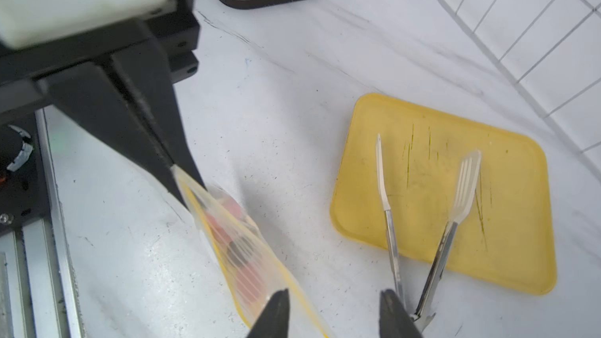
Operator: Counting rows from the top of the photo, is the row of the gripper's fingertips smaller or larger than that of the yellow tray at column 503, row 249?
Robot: Larger.
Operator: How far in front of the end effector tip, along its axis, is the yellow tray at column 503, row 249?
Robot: Roughly 8.3 inches.
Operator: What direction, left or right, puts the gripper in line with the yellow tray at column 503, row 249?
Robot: Right.
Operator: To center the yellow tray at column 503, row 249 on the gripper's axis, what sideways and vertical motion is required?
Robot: Right 9.1 inches / down 7.3 inches.
